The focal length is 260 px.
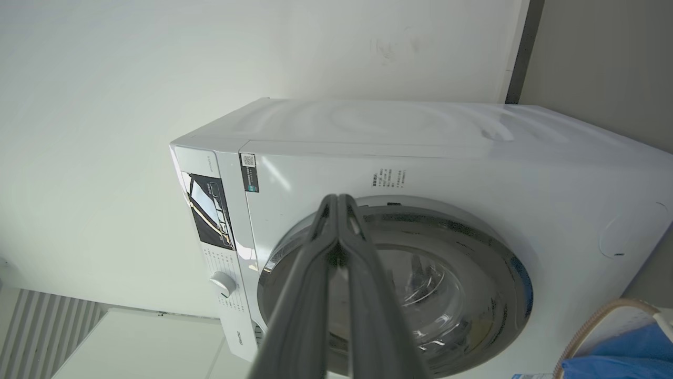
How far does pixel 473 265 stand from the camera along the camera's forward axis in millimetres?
404

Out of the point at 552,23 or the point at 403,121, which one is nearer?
the point at 403,121

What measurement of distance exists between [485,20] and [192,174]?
92.2 cm

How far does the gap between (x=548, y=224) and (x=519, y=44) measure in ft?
2.234

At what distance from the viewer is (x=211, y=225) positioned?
0.480 m

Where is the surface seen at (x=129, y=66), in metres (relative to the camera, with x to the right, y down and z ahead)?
(-0.758, -0.446, 0.937)

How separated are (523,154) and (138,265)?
175.1cm

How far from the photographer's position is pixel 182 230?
125.2 centimetres

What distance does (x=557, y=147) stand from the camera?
41.9cm

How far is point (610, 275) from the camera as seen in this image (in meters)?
0.441

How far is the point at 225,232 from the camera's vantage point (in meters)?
0.478

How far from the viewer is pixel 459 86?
872mm

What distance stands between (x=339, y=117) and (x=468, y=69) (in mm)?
553

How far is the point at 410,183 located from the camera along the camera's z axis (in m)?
0.388

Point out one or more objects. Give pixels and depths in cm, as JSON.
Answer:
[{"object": "door", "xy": [489, 263], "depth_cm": 39.0}]

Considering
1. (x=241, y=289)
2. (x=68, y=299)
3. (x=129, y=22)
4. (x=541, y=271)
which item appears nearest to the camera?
(x=541, y=271)

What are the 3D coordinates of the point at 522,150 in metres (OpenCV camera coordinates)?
(0.297, -0.057, 0.402)
